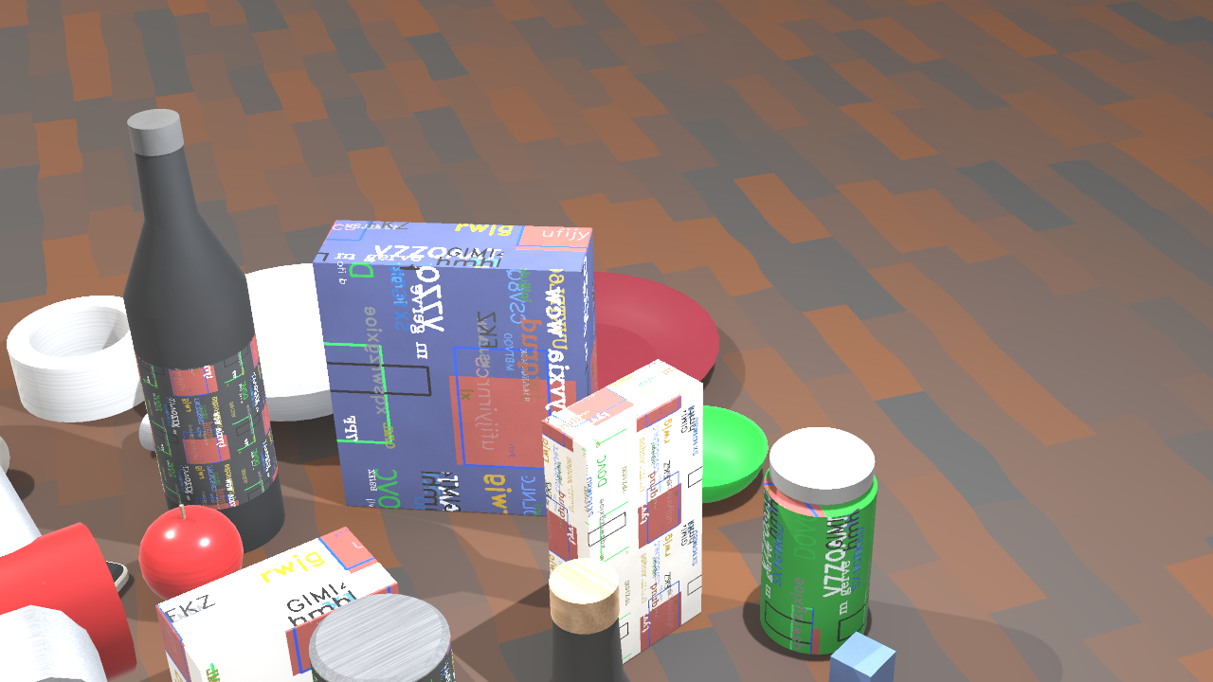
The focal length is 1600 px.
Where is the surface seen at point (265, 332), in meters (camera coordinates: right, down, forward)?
(-0.274, -0.007, 1.288)

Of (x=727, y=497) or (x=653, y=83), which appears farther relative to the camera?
(x=653, y=83)

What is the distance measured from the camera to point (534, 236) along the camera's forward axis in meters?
1.032

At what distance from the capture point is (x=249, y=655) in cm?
88.4

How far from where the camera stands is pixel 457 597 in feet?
3.374

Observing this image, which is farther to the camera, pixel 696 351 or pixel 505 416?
pixel 696 351

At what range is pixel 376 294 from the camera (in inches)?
40.08

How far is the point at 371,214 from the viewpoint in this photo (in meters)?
1.492

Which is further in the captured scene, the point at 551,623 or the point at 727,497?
the point at 727,497

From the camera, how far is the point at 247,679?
89.1cm

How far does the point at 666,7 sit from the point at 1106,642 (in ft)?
3.798

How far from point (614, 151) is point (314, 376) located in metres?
0.474

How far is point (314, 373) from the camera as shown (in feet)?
4.110

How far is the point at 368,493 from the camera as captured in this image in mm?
1105

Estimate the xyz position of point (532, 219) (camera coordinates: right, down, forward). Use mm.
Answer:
(-69, -112, 1476)

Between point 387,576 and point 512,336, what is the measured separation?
181mm

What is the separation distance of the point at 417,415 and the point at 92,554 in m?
0.433
